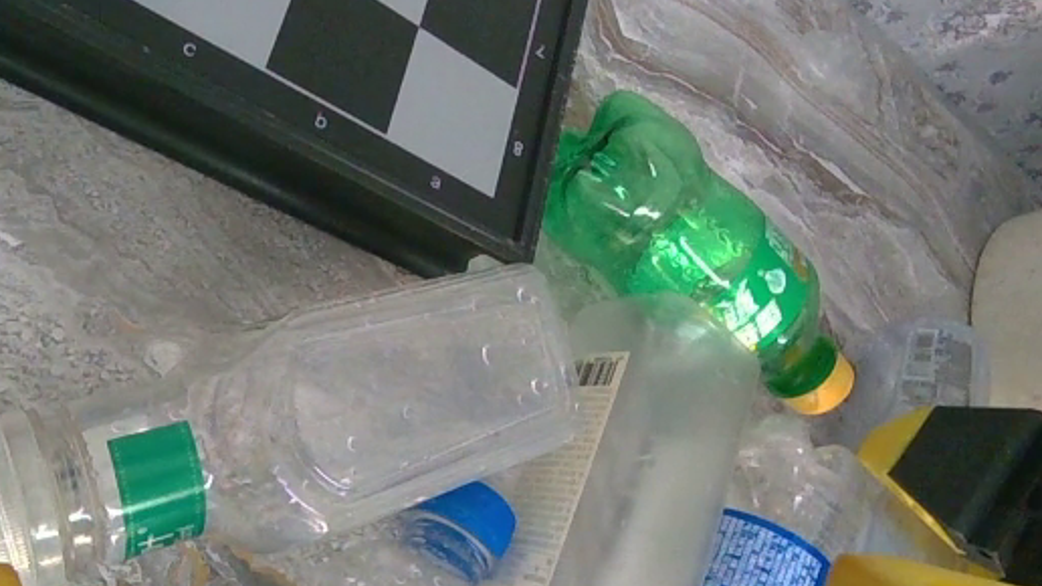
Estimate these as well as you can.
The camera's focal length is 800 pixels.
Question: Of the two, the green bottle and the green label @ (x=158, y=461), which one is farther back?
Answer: the green bottle

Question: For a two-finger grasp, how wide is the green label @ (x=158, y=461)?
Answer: 0.7 in

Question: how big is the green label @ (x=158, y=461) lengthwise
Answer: 1.1 in

